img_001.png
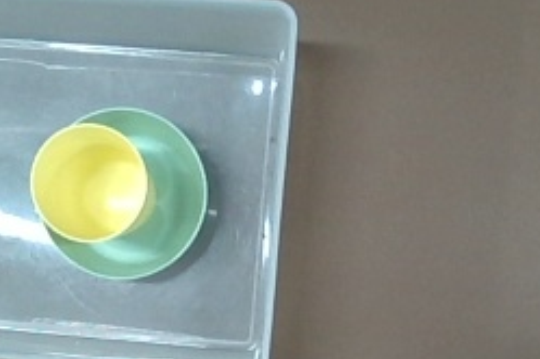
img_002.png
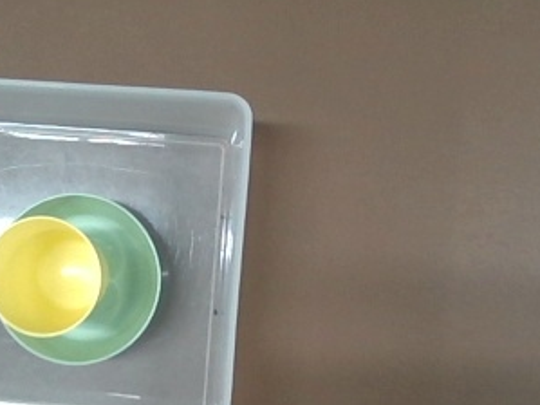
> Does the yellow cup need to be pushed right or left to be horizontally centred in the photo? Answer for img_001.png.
right
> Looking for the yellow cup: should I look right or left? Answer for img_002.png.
left
